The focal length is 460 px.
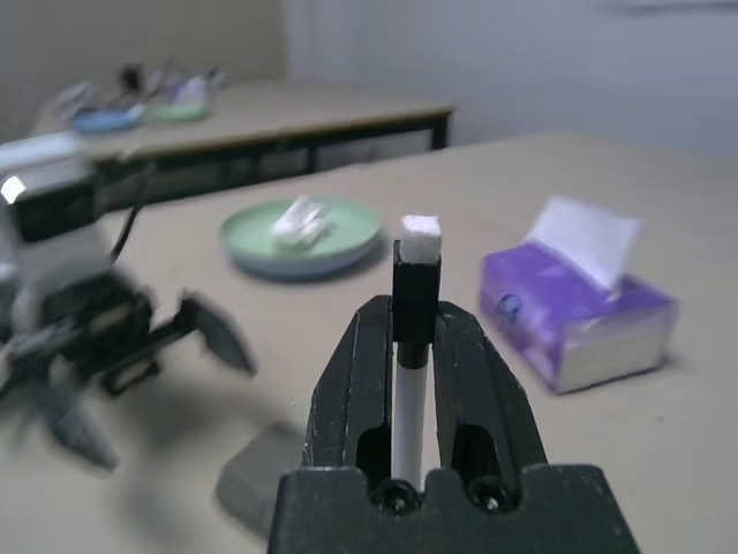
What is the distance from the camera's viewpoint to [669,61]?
1247mm

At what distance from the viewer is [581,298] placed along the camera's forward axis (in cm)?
32.3

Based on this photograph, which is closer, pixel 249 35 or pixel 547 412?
pixel 547 412

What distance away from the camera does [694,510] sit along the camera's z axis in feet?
0.809

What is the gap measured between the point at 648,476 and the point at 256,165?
1.185 m

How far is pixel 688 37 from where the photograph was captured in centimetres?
119.6

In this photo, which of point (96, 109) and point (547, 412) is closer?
point (547, 412)

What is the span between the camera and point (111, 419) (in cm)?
30.1

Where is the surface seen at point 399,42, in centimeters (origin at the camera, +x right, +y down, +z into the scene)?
(16.2, -106.6, 207.6)

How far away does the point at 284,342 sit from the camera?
1.243 feet

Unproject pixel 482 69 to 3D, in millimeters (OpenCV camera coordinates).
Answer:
(465, -806, 1781)

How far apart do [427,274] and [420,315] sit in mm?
11

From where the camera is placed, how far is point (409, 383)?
0.125 meters

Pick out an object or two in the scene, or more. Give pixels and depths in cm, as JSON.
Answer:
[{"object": "white pen", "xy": [407, 397], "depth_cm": 12.6}]

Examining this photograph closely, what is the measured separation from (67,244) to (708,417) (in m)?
0.412

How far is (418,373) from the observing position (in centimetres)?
12.5

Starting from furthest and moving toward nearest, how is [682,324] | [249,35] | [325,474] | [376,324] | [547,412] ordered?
[249,35], [682,324], [547,412], [376,324], [325,474]

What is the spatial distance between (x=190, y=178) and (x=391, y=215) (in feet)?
2.509
